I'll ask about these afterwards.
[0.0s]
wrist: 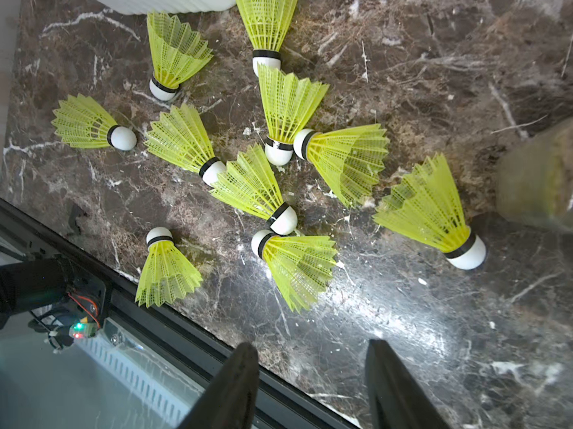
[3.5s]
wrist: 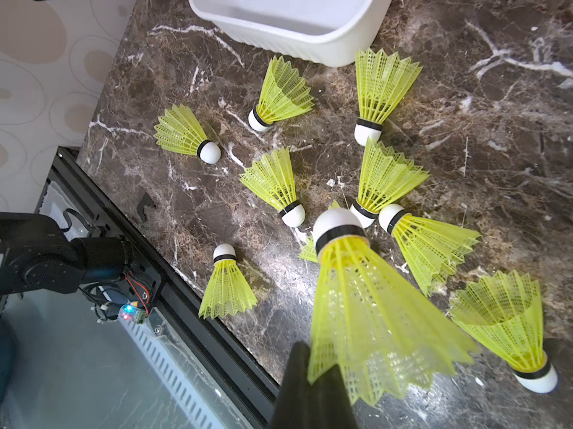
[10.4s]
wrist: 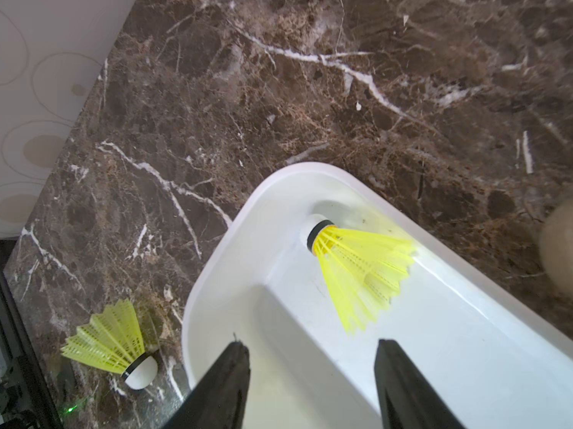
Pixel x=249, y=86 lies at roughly 260mm from the camera.
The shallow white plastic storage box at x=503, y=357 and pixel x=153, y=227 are 332mm apart.
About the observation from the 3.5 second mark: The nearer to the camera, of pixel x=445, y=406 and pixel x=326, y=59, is pixel x=445, y=406.
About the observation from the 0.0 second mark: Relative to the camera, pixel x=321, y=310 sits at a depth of 250mm.
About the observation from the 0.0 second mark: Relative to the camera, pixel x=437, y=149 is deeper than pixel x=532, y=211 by 70mm.
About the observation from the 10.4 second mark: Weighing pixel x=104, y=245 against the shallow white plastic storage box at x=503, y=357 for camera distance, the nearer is the shallow white plastic storage box at x=503, y=357.
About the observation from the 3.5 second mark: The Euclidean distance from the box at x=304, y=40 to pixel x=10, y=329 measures 810mm.
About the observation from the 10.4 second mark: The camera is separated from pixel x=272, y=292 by 225mm.
